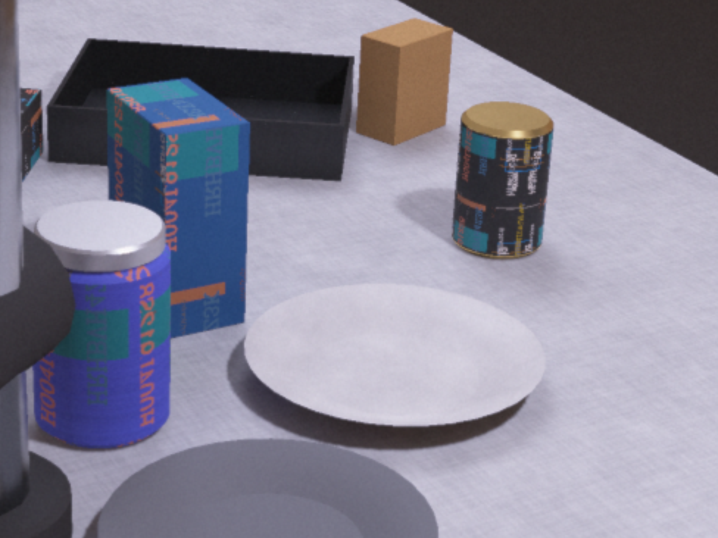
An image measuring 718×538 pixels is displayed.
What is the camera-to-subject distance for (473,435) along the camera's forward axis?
115.3 cm

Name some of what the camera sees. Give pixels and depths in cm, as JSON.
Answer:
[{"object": "plate", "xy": [395, 354], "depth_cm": 124.1}, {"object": "box", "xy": [190, 188], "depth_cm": 121.3}]

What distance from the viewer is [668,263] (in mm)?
1414

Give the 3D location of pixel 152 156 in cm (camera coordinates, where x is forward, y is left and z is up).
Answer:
(121.3, 14.1, 7.7)

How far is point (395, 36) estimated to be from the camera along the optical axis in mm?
1603

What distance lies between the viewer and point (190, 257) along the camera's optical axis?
4.055ft

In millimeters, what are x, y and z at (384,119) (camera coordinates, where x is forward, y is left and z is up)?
(1614, -24, 137)

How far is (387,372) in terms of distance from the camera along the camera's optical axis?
1.217m

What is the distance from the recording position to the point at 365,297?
4.234ft

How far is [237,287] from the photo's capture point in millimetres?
1267

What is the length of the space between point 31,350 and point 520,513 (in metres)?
0.315

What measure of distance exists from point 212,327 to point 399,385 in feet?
0.504

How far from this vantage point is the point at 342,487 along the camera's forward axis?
1071 millimetres
